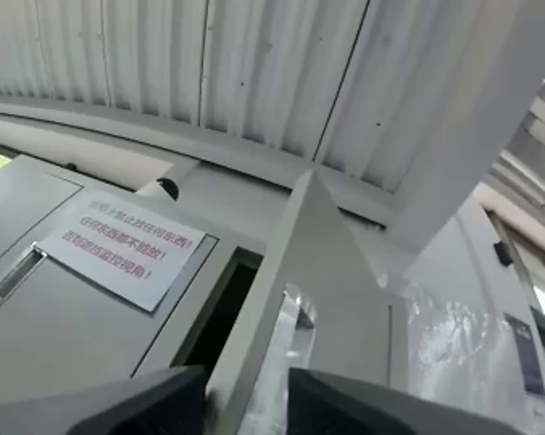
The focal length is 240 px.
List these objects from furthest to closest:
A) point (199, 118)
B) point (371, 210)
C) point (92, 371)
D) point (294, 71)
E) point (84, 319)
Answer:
point (199, 118)
point (371, 210)
point (294, 71)
point (84, 319)
point (92, 371)

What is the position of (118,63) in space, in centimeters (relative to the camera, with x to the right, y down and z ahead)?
(-95.5, -103.2, 128.4)

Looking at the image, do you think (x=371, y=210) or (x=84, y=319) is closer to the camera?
(x=84, y=319)

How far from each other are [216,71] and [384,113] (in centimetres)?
89.6

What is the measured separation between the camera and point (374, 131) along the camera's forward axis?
1219mm

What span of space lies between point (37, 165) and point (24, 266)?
12.31 inches

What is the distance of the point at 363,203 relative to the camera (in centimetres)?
126.2

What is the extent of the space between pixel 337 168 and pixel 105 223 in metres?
1.28

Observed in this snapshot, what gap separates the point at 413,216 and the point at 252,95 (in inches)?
41.03

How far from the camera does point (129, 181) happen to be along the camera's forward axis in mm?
1419

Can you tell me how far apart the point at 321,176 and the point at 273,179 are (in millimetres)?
259

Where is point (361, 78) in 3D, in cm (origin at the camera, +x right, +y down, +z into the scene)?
(43.3, -67.2, 109.1)

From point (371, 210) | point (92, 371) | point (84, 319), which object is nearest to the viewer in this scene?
point (92, 371)

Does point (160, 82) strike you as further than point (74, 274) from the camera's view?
Yes

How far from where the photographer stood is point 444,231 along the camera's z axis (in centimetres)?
150.3

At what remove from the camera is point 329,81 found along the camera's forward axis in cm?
113.5

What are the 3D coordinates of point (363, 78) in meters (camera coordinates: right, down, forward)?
(0.440, -0.670, 1.088)

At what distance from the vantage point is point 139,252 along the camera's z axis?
30.9cm

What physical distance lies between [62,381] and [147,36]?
1.66m

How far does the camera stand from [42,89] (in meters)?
1.47

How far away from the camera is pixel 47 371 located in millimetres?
163

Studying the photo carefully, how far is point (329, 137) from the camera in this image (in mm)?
1304

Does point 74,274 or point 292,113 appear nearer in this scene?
point 74,274
